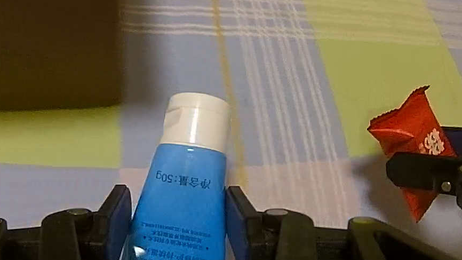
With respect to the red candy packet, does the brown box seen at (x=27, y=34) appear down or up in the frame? up
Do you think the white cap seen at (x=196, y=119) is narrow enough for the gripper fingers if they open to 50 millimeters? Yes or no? yes
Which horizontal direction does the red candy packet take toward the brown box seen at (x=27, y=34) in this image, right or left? left
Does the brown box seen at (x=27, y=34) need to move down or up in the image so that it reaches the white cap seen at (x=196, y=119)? down
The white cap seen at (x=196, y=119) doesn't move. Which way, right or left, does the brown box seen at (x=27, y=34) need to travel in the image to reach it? right
